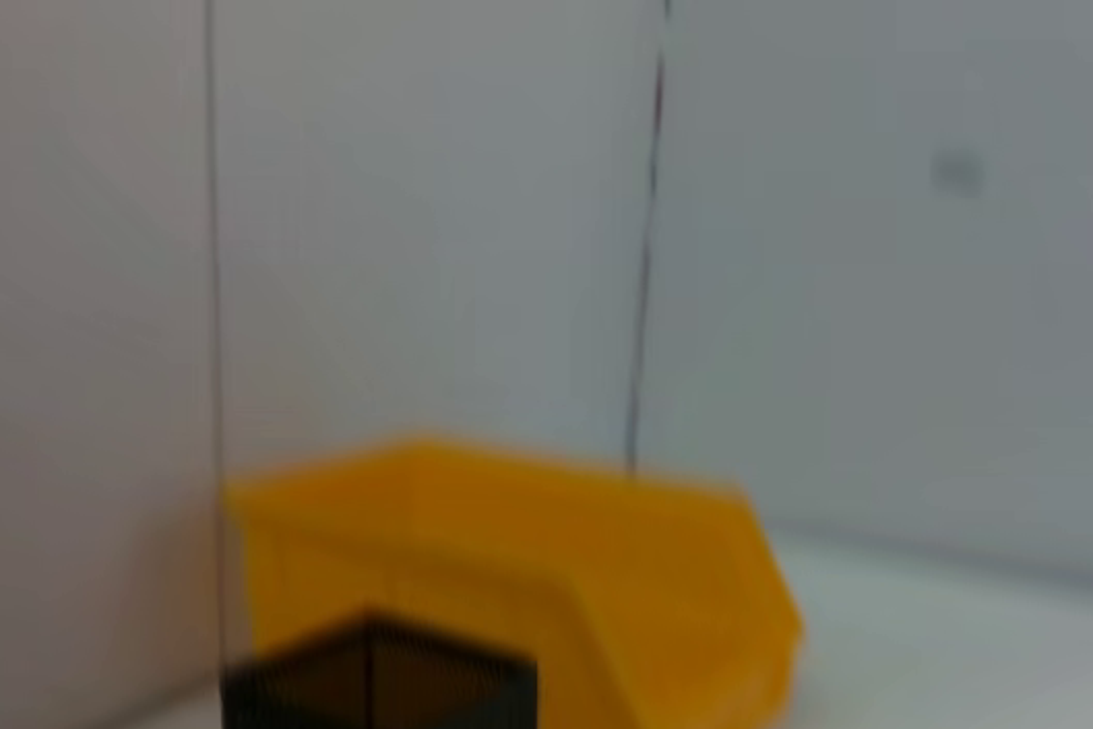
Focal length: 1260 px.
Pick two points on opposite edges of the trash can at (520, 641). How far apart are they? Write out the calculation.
Real size ~ 23.8 cm
Endpoints: (247, 596), (789, 686)
Size in the image = sqrt((789 - 247)**2 + (686 - 596)**2) = 549 px
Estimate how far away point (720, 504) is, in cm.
53.9
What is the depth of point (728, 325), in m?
0.86
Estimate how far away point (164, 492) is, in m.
0.58
